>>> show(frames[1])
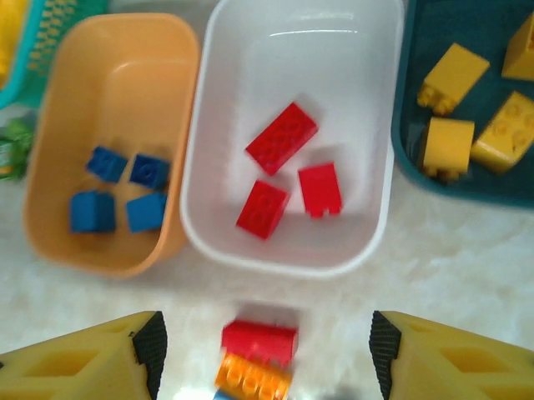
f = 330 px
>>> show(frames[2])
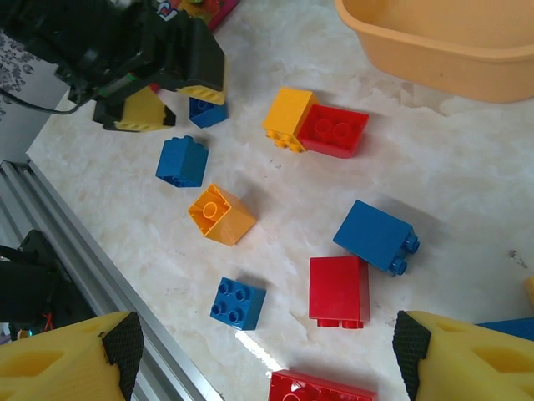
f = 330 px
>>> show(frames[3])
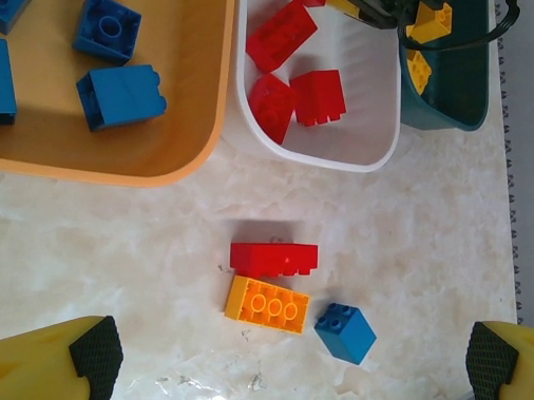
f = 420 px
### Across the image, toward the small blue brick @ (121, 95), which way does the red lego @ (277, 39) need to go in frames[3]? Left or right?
left

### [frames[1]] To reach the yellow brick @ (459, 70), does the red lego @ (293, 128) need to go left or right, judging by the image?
right

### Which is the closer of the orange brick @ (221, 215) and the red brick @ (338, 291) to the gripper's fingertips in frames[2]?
red brick

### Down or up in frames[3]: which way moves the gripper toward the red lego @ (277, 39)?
up

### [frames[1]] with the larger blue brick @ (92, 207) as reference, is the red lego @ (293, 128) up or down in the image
up

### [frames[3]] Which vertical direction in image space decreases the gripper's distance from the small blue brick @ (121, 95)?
up

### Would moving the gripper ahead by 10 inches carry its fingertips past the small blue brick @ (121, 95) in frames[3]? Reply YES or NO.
YES

